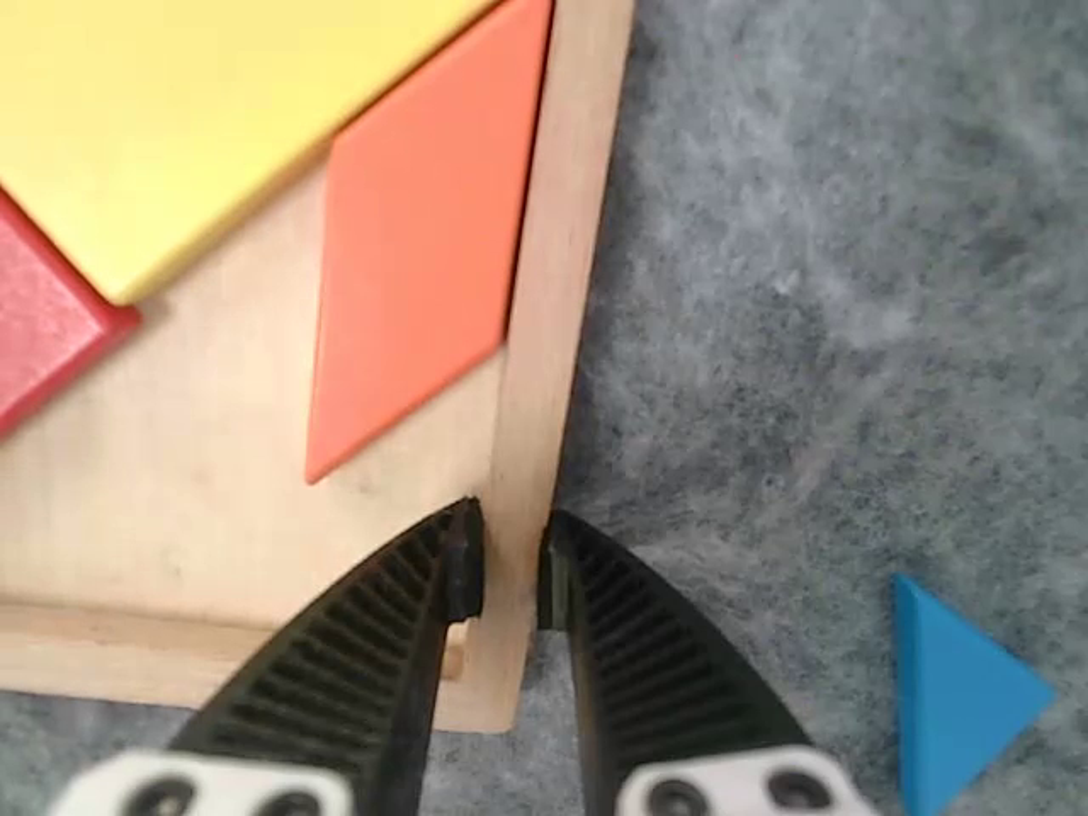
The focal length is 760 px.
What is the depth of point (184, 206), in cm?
10.3
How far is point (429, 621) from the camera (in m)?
0.097
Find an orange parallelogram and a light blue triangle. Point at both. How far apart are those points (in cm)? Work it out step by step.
Orange parallelogram: at (420, 281), depth ≈ 10.7 cm
Light blue triangle: at (956, 697), depth ≈ 13.1 cm
Gap in the image plane ≈ 11.0 cm
Depth gap = 13.1 - 10.7 = 2.4 cm
Straight-line distance = √(gap in the image plane² + depth gap²) = √(11.0² + 2.4²) = 11.3 cm
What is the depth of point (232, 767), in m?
0.071
